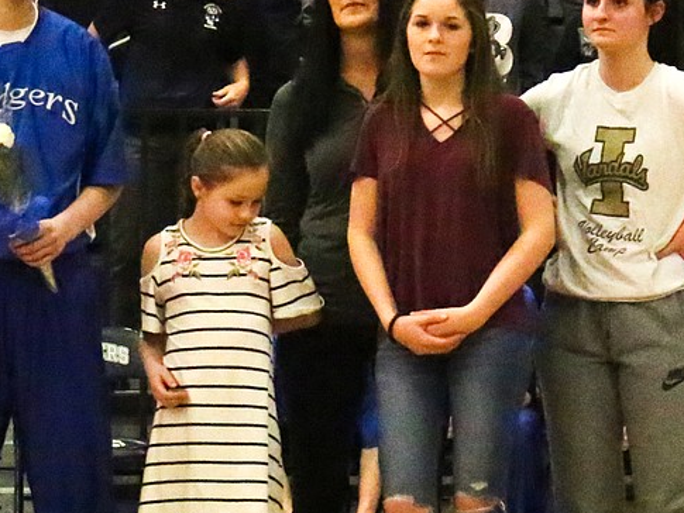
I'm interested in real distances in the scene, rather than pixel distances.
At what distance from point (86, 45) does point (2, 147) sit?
1.94 ft

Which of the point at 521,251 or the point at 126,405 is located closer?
the point at 521,251

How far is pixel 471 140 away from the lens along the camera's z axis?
11.7 metres

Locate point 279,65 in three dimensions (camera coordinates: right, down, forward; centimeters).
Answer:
(-24, -74, 1996)

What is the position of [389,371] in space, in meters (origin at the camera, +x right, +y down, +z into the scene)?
(0.11, 0.26, 11.71)

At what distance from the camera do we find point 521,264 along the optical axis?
11510mm

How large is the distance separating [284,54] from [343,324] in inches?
311

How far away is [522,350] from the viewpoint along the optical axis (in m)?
11.7

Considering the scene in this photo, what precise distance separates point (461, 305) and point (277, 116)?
1.06 m

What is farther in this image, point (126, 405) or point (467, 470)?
point (126, 405)

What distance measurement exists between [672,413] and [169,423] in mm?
1218

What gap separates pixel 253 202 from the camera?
12.2 m

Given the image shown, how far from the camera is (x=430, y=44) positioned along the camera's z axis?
1168 cm

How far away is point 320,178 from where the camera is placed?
12.3 metres

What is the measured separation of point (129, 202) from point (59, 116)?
23.3 feet

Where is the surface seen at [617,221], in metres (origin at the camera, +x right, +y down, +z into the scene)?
(0.64, -0.08, 11.90)

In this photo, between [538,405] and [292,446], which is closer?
[292,446]

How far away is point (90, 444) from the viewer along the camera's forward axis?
39.1ft

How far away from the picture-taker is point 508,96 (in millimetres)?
11929

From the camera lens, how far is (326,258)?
12180 mm

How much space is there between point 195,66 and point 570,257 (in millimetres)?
8030
